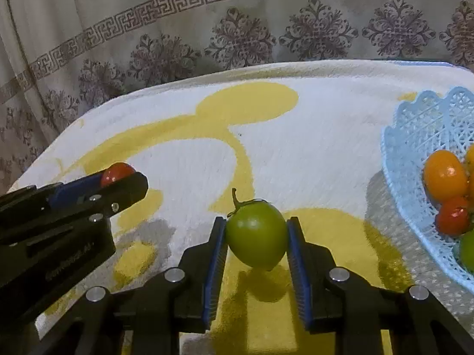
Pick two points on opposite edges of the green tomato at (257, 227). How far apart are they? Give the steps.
True size ≈ 3.1 cm
Endpoints: (251, 267), (263, 199)
Apparent size = √((263 − 251)² + (267 − 199)²) = 69 px
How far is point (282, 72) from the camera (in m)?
0.41
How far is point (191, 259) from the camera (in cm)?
8.8
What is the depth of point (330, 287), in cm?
7.2
